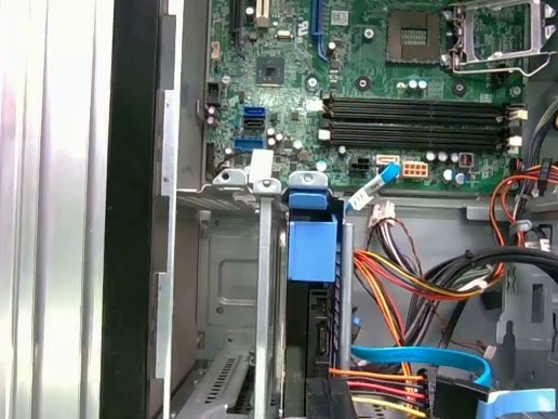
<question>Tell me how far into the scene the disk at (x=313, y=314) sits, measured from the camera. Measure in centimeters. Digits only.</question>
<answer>19.1</answer>
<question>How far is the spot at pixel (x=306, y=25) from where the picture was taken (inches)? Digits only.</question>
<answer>13.4</answer>
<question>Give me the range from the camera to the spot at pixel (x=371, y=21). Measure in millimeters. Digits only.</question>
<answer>338</answer>
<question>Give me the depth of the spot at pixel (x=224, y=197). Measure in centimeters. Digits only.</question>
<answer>23.5</answer>
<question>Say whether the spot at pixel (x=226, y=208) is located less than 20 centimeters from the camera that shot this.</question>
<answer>no</answer>
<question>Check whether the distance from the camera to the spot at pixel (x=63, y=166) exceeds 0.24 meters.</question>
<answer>yes</answer>
